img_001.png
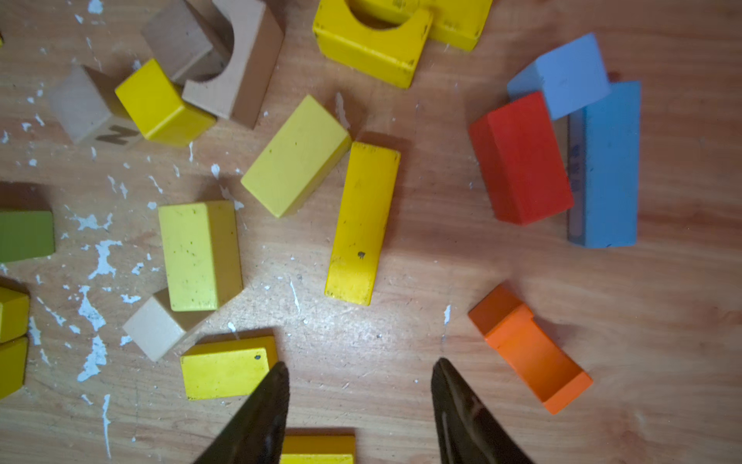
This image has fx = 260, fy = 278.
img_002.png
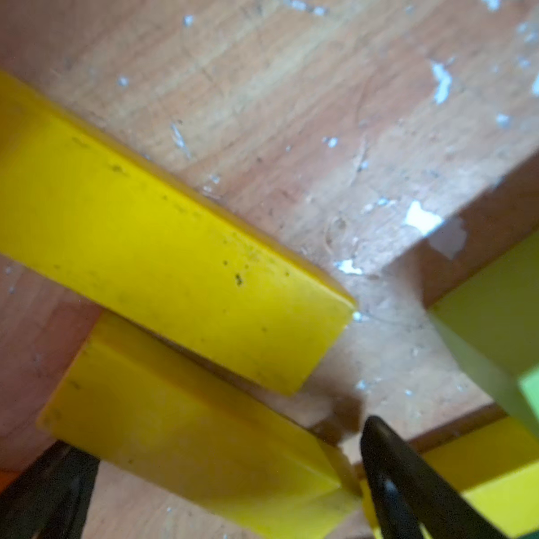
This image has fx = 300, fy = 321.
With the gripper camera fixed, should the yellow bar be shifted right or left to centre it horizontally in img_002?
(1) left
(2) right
(2) right
